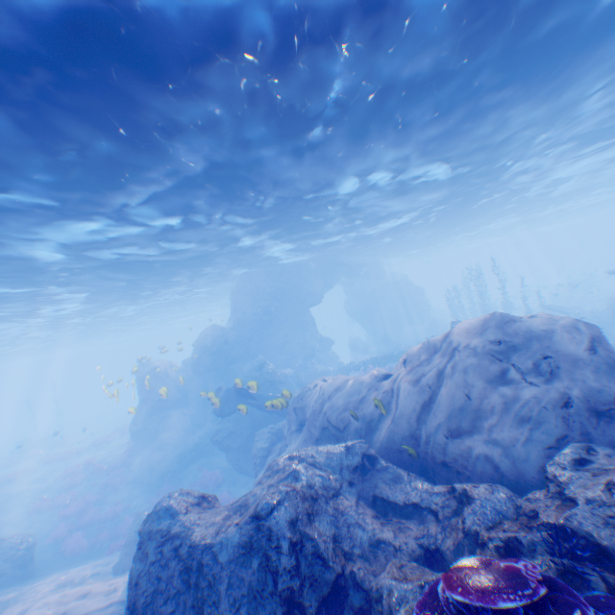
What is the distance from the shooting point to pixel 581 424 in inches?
218

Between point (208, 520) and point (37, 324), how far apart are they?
3191cm

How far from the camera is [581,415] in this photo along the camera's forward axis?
560cm

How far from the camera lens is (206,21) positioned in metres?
5.85

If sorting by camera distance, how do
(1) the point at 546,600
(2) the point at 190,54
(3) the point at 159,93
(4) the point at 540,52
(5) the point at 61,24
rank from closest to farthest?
(1) the point at 546,600
(5) the point at 61,24
(2) the point at 190,54
(3) the point at 159,93
(4) the point at 540,52

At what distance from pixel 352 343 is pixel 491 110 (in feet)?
107

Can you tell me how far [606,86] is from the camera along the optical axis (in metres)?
12.2

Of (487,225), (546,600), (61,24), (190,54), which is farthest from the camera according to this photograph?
(487,225)

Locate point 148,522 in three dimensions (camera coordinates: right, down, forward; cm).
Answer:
(-340, 459, 657)

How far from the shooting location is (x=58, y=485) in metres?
23.0

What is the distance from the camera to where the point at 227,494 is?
709 inches

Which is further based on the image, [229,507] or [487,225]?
[487,225]

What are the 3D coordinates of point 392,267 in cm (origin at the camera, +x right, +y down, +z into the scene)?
(1650, -774, 5966)

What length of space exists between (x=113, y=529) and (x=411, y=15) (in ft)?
84.3

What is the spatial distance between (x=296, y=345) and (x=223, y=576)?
2519 cm

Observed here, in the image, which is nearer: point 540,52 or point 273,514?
point 273,514

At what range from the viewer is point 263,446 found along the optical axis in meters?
15.0

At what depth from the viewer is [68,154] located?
328 inches

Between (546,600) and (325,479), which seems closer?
(546,600)

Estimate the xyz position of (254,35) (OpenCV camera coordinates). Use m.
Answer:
(-1.10, -5.63, 6.35)

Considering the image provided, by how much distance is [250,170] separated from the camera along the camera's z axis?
1150cm

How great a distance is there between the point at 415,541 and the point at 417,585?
1.66 metres

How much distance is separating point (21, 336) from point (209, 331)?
22712 millimetres
